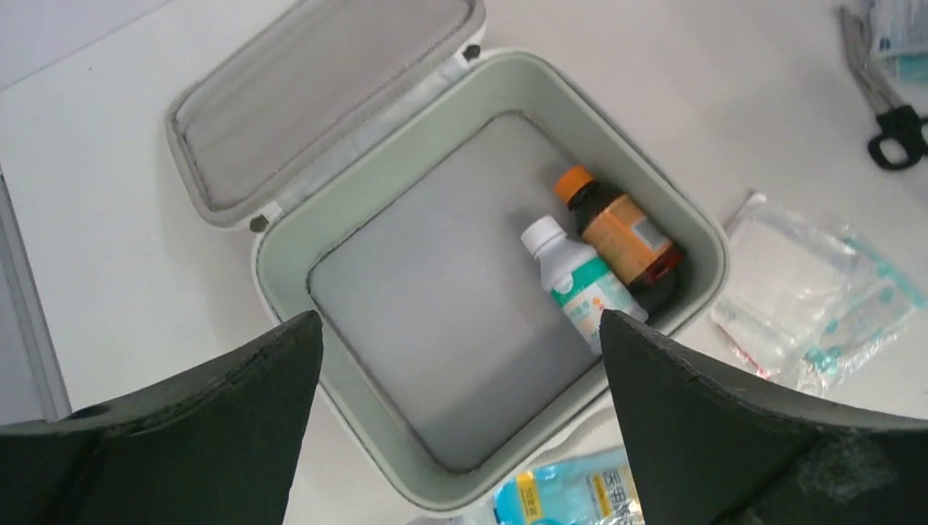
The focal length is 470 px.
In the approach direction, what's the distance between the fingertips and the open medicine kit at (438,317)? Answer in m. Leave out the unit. 0.12
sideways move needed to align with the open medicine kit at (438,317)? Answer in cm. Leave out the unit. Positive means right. -2
